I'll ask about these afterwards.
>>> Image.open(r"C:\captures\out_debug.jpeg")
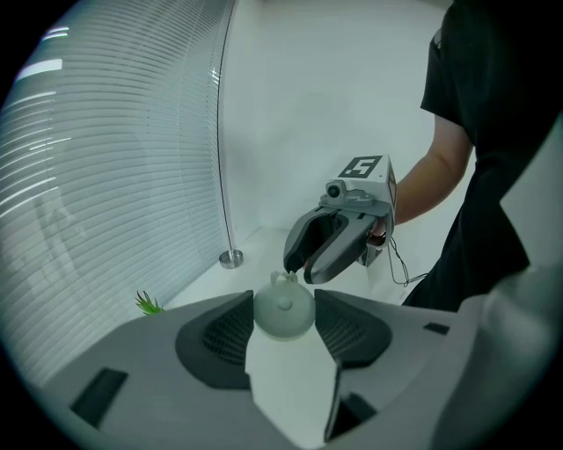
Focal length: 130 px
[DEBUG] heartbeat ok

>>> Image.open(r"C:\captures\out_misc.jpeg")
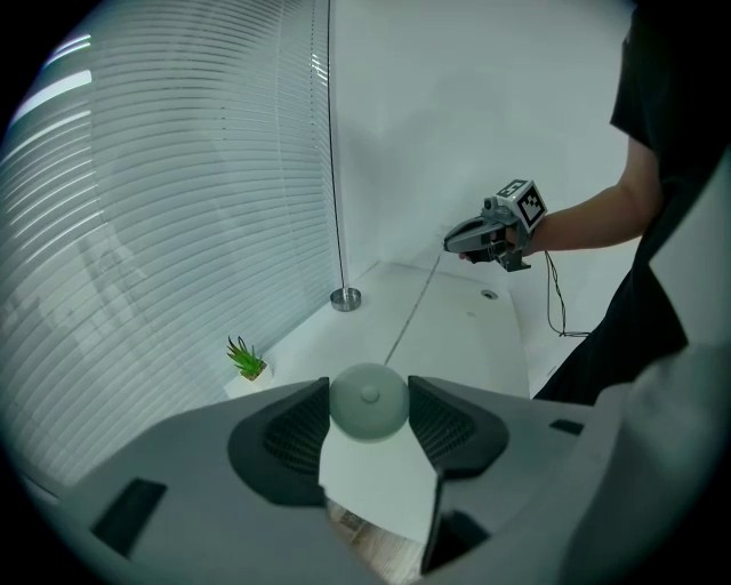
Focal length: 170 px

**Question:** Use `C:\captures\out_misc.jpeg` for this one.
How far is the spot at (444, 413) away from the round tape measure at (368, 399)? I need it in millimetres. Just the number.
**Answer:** 48

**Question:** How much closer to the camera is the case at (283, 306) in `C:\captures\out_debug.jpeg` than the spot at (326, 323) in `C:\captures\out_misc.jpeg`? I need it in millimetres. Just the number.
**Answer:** 395

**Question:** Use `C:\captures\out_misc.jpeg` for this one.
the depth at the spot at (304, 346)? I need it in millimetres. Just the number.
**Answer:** 417

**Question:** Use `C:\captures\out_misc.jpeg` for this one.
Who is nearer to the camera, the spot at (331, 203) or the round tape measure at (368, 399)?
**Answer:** round tape measure at (368, 399)

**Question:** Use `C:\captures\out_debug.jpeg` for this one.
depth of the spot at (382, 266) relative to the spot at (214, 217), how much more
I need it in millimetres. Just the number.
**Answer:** 90

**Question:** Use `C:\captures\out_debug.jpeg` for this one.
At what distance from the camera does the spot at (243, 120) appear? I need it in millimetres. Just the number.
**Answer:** 528

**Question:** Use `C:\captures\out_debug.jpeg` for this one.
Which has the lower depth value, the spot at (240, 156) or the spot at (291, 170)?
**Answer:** spot at (240, 156)

